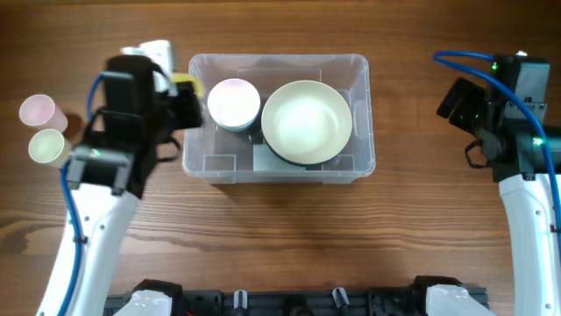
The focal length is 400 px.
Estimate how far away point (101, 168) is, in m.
0.441
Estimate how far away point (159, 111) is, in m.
0.548
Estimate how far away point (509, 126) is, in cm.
45.1
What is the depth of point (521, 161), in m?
0.431
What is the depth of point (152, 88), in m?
0.492
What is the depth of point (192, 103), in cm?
58.9
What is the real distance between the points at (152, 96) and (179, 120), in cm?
9.2
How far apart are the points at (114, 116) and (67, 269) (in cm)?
17.9
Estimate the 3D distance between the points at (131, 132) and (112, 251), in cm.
14.2
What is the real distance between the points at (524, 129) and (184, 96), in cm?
44.0
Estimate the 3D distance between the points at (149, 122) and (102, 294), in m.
0.213
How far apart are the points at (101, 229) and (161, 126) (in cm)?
16.7
